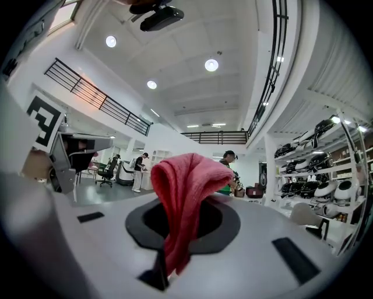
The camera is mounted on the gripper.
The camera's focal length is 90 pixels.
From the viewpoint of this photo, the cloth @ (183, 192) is 8 centimetres away.
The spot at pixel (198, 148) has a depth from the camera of 381 centimetres.
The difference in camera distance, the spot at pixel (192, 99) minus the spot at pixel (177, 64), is 200 centimetres.
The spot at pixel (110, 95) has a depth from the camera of 309 centimetres.
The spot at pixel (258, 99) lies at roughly 339 centimetres from the camera.
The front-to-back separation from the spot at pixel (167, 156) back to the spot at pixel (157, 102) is 148 centimetres.
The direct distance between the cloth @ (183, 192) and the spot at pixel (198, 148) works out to 378 centimetres.
